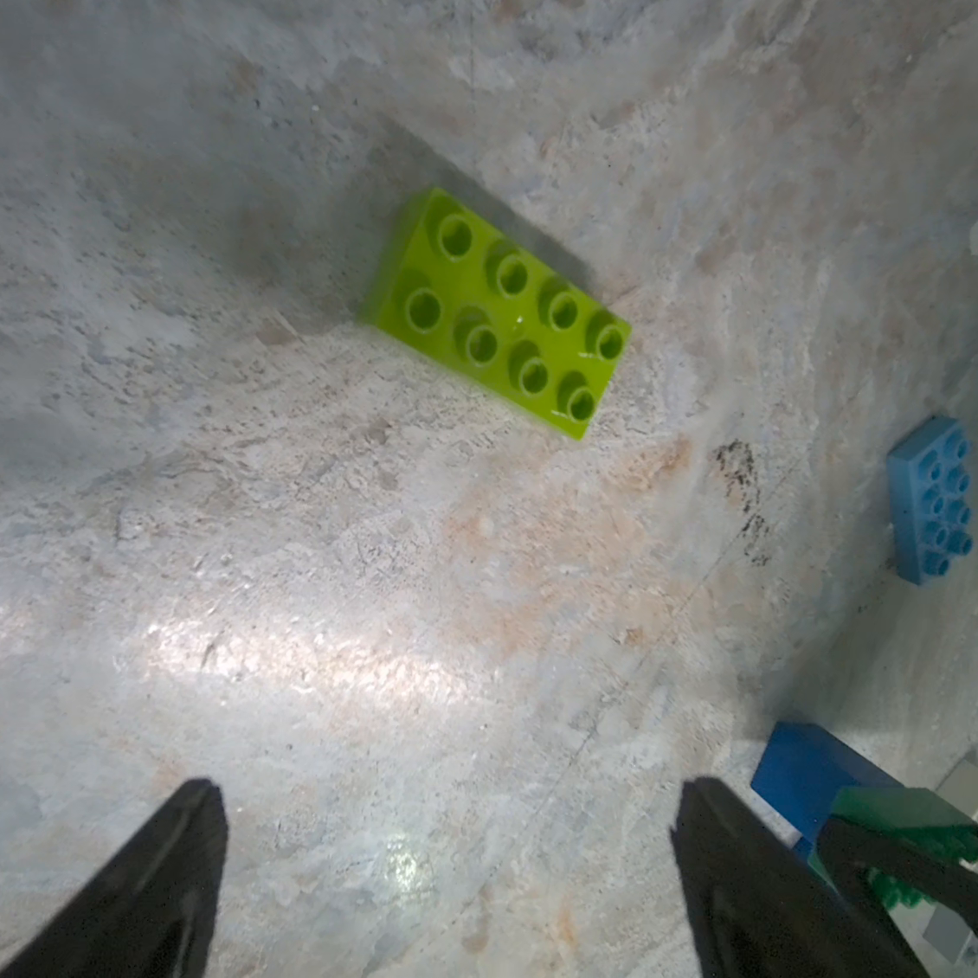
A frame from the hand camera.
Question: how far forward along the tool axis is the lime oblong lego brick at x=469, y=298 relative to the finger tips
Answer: 76 millimetres

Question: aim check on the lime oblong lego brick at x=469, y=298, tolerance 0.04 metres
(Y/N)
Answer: N

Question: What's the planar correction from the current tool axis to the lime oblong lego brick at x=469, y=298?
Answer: right: 4 millimetres / up: 60 millimetres

